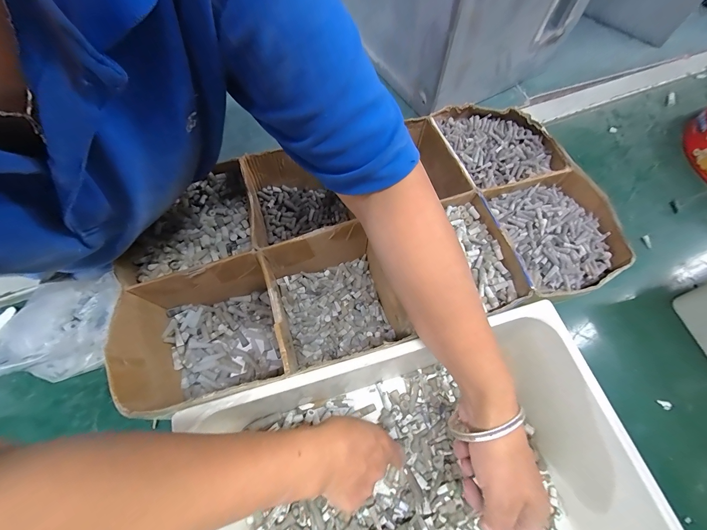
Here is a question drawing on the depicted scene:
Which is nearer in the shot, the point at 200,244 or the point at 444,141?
the point at 200,244

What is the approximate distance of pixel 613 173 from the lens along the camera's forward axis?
0.53m

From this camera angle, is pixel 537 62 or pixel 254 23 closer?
pixel 254 23

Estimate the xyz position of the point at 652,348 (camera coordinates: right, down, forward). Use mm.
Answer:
(387, 108, 384)

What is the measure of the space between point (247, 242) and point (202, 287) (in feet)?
0.23

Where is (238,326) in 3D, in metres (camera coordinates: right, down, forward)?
(-0.143, 0.077, 0.370)

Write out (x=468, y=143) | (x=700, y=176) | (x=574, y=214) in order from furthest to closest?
(x=700, y=176) > (x=468, y=143) > (x=574, y=214)

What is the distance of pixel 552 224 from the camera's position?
1.079 ft

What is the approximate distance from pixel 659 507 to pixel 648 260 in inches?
14.35

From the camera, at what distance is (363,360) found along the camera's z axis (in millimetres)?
269

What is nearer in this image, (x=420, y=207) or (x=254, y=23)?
(x=254, y=23)

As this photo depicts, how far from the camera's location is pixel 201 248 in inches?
12.84

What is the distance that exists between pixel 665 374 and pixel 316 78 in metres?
0.51

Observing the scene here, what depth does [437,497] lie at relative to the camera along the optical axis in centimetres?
30.6

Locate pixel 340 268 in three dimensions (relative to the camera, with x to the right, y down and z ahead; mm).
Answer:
(-17, 4, 393)

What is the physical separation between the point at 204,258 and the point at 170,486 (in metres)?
0.21

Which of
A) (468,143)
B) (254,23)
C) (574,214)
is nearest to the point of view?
(254,23)

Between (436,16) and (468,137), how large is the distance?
0.18 m

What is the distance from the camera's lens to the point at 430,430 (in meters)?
0.34

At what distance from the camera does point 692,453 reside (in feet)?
1.11

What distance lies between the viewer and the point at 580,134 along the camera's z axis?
544mm

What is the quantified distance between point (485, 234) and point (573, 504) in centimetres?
28.5

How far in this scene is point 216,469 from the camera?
7.61 inches
